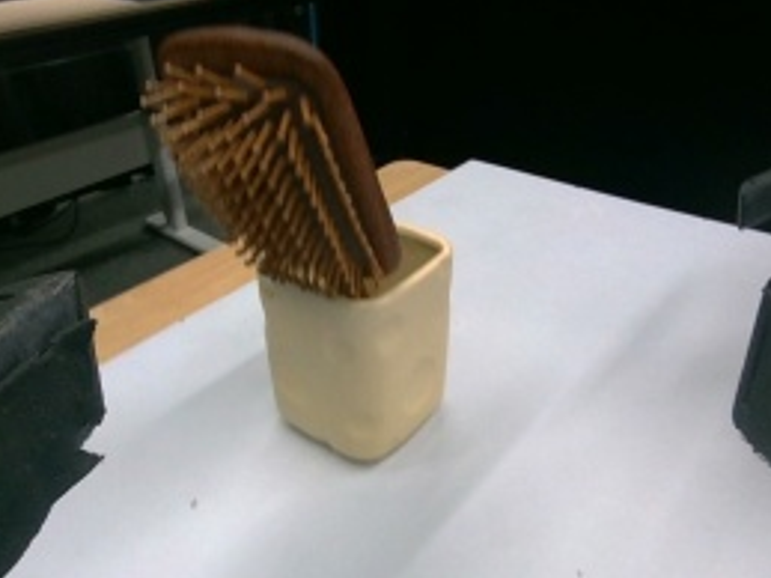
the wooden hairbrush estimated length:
123 mm
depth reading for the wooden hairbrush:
227 mm
